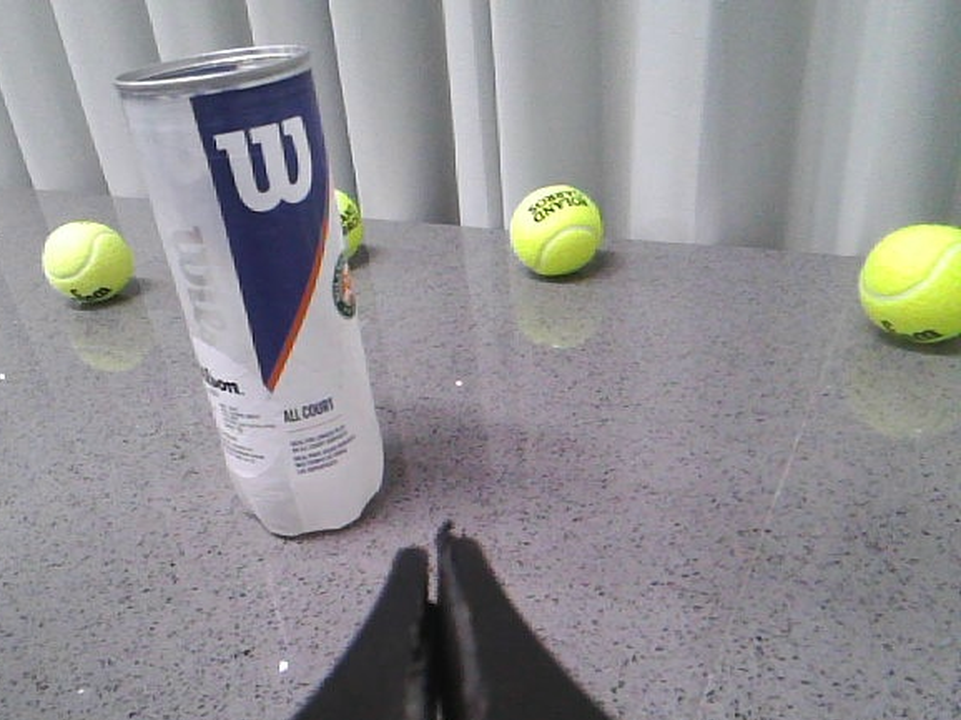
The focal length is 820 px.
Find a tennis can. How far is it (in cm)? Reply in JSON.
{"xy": [223, 123], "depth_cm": 28.4}
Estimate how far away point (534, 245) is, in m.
0.60
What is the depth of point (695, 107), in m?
0.61
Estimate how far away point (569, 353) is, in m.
0.52
